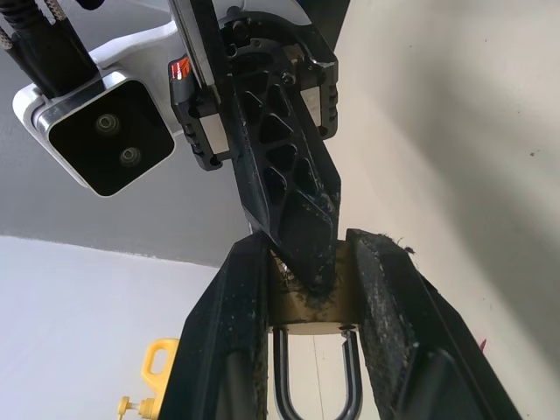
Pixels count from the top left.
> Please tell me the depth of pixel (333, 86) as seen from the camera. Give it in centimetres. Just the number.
12.5
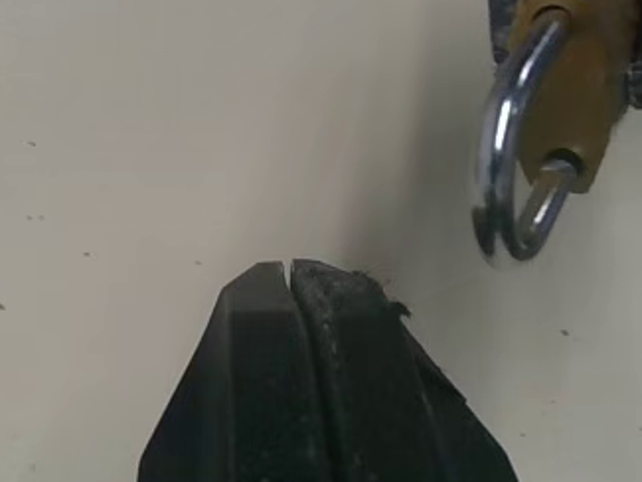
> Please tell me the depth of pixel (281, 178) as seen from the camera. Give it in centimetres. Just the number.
26.2
